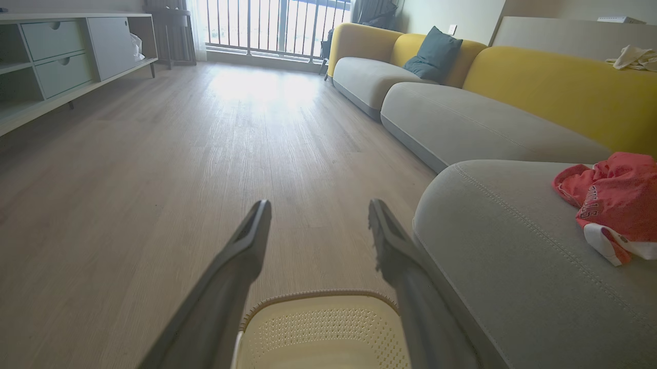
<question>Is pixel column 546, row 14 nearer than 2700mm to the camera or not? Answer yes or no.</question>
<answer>Yes</answer>
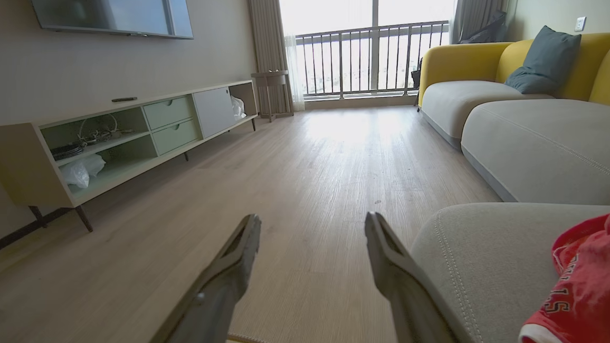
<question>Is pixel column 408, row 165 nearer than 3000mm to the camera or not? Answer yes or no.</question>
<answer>Yes</answer>
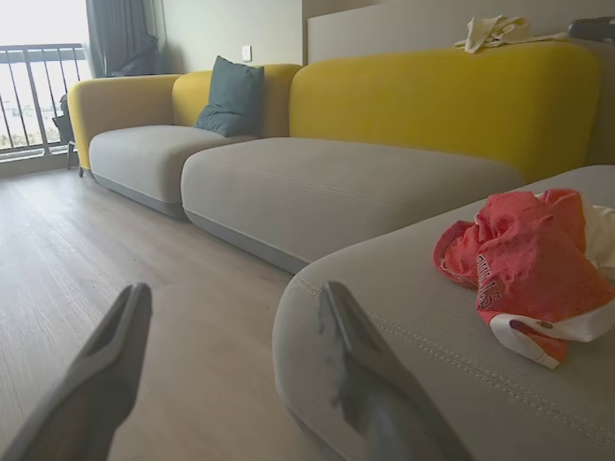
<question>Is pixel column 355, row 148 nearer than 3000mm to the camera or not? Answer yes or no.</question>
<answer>Yes</answer>
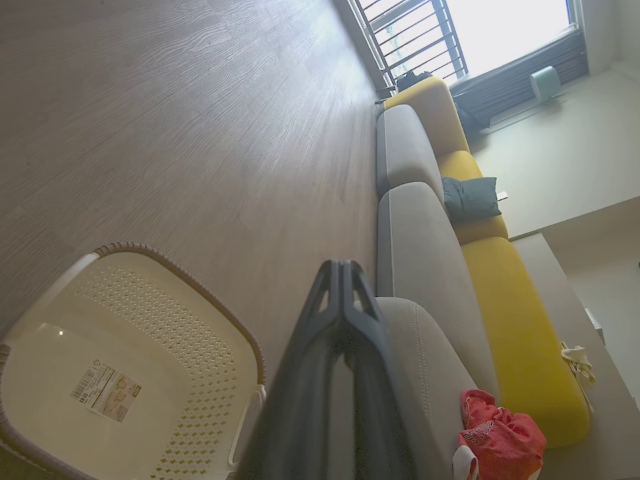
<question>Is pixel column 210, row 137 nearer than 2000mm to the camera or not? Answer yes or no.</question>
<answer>Yes</answer>
